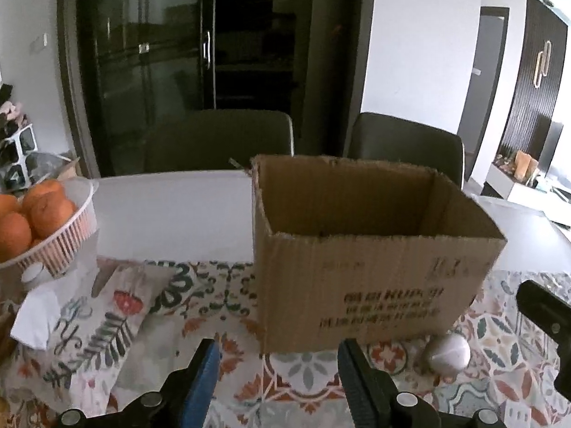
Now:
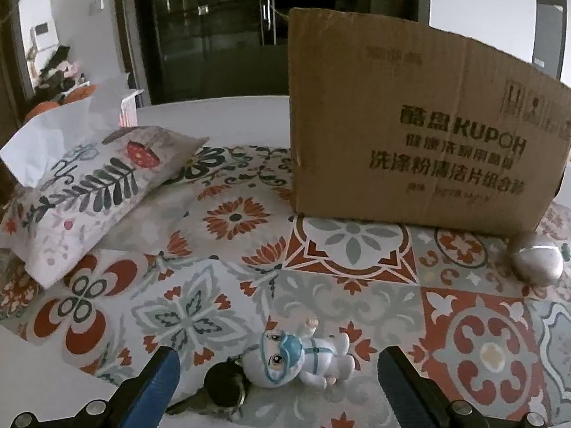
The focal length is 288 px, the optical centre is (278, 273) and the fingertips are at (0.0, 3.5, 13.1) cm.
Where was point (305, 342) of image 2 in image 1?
out of view
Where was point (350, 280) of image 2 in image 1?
[308, 404]
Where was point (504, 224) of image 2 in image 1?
[424, 329]
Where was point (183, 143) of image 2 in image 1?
[156, 278]
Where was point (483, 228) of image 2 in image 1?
[408, 334]
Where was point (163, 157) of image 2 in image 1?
[144, 298]
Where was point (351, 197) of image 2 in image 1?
[305, 342]
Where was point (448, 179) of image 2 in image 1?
[377, 322]
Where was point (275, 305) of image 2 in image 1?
out of view
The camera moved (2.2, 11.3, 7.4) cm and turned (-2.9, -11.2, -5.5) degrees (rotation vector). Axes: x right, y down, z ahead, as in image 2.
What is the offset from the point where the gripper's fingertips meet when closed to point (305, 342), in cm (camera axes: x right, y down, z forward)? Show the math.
In image 1: out of view, so can't triangulate
Estimated depth: about 12.8 cm
Right of the camera = (x - centre x) * depth / focal length = (305 - 278) * 12.8 / 288 = 1.2 cm
Down from the camera = (y - centre y) * depth / focal length = (342 - 273) * 12.8 / 288 = 3.1 cm
Offset = (right, down, depth) - fingertips = (1.2, 3.1, 12.8) - (0.0, 3.5, 13.1) = (1.2, -0.4, -0.3) cm
Would closing now pinch that exact spot? yes
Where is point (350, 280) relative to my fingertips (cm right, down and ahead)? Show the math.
In image 1: (308, 404)
Lens distortion: too large to triangulate
Estimated depth: about 17.7 cm
Right of the camera = (x - centre x) * depth / focal length = (350 - 278) * 17.7 / 288 = 4.4 cm
Down from the camera = (y - centre y) * depth / focal length = (280 - 273) * 17.7 / 288 = 0.4 cm
Offset = (right, down, depth) - fingertips = (4.4, 0.4, 17.7) - (0.0, 3.5, 13.1) = (4.4, -3.1, 4.6) cm
Would closing now pinch that exact spot? no
